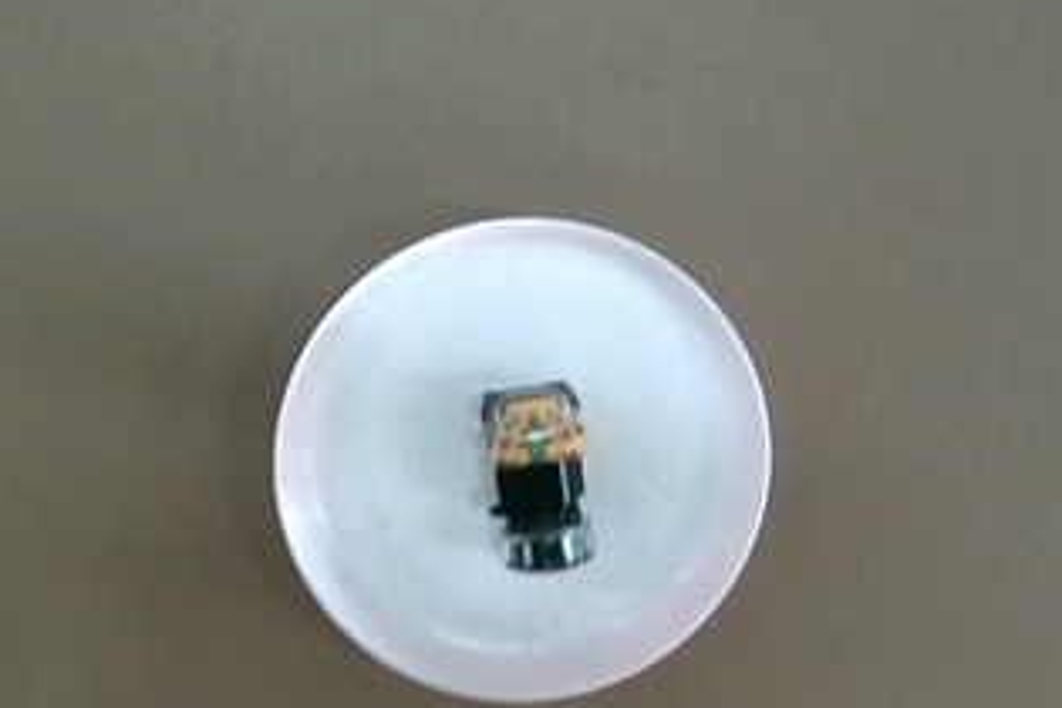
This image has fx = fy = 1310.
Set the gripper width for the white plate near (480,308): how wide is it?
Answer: Roughly 18.3 cm.
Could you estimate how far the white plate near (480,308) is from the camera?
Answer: I'd say 48.2 cm.
